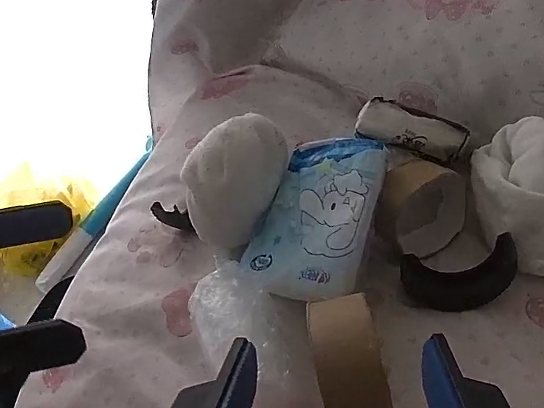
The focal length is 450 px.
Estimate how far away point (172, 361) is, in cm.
18.7
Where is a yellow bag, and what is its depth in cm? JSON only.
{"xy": [19, 188], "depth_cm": 91.4}
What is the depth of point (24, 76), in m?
1.05
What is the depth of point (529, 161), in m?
0.18
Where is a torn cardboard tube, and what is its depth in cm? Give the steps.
Pixel: (341, 331)
Edge pixels: (318, 381), (382, 366)
Apparent size = √((382 - 318)² + (381 - 366)²) = 66 px
Real size ≈ 2.0 cm
Distance = focal length × real size / apparent size = 450 × 2.0 / 66 = 13.6 cm
